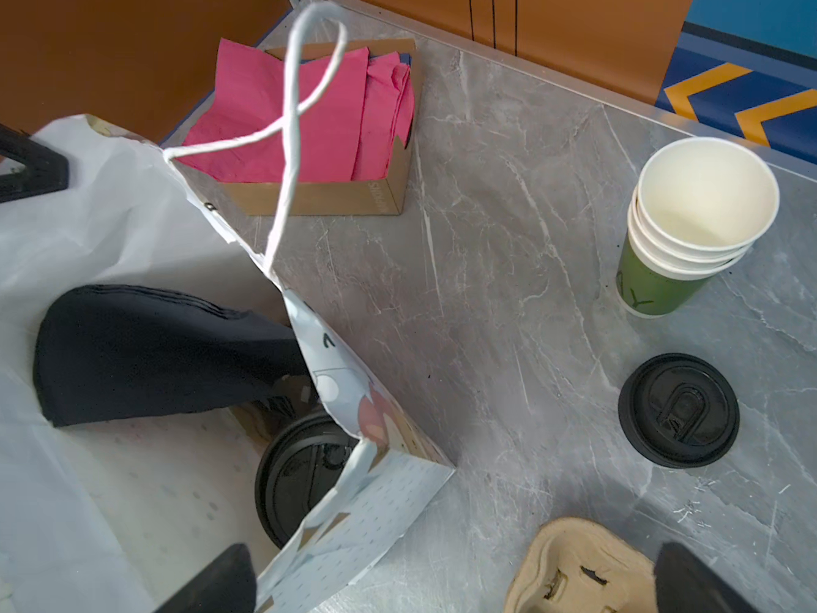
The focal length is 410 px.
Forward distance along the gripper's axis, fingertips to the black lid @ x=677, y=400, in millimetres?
219
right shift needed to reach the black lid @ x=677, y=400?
yes
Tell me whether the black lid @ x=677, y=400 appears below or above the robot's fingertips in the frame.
above
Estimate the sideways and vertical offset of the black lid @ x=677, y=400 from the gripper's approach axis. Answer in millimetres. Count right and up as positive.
181, -110
